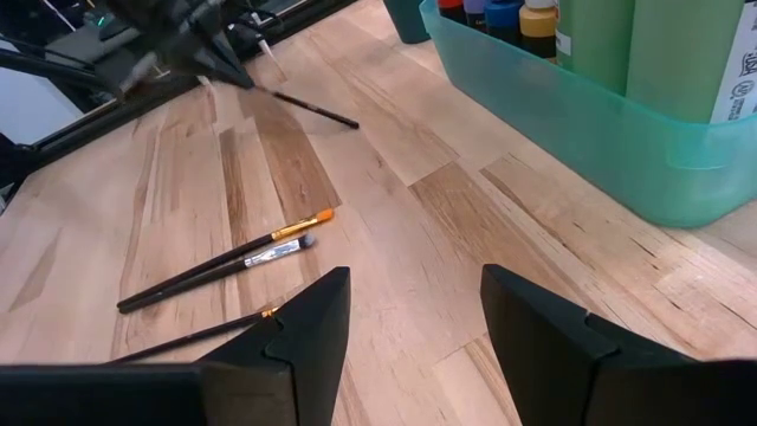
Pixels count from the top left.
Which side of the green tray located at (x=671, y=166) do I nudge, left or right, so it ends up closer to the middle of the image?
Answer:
right
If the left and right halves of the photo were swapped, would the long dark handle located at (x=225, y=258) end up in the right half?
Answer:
yes
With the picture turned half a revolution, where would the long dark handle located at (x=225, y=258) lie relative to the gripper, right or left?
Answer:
right
